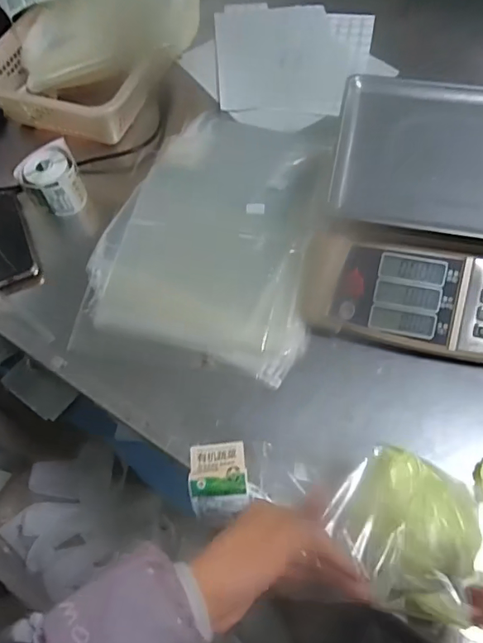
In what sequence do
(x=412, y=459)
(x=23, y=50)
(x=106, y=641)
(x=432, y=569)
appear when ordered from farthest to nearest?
(x=23, y=50), (x=412, y=459), (x=432, y=569), (x=106, y=641)

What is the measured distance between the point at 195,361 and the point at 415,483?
0.285m

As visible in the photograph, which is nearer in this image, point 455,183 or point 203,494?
point 203,494

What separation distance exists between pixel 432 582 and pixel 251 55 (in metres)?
0.840

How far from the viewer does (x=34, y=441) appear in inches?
51.26

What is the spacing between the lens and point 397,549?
35.4 centimetres

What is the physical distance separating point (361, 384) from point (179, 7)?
0.604m

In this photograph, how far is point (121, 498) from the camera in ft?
3.932

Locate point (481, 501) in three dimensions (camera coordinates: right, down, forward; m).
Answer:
(0.245, 0.183, 0.480)

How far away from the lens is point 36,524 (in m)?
1.244

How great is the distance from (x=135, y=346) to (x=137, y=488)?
0.746m

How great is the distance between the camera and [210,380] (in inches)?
22.07

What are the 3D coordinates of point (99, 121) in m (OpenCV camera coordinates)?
(-0.215, -0.303, 0.716)

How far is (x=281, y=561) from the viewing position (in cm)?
31.5

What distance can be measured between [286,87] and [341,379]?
0.536 m

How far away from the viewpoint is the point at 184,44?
70.4 cm

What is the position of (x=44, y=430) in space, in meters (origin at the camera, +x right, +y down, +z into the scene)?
(-0.545, 0.300, 1.302)

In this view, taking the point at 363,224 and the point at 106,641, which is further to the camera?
the point at 363,224

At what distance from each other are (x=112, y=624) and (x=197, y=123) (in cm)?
70.8

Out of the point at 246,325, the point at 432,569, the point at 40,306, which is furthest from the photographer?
the point at 40,306

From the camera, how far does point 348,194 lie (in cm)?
53.7

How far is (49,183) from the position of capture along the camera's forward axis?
2.156 ft
